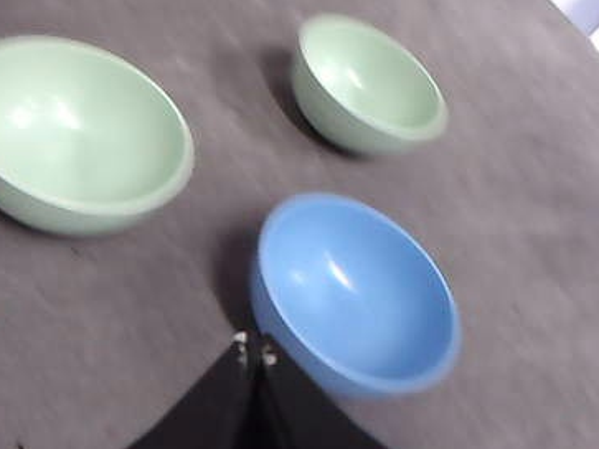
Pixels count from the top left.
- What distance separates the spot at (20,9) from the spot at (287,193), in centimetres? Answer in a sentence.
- The 3D distance between the spot at (20,9) and the spot at (287,193) comes to 24.2 cm.
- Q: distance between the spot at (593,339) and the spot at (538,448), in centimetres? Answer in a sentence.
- The spot at (593,339) and the spot at (538,448) sit about 14.6 cm from each other.
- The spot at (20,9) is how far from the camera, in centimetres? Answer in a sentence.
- From the lens, the spot at (20,9) is about 54.4 cm away.
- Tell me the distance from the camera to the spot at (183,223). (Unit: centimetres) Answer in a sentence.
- Seen from the camera, the spot at (183,223) lies at a depth of 49.5 cm.
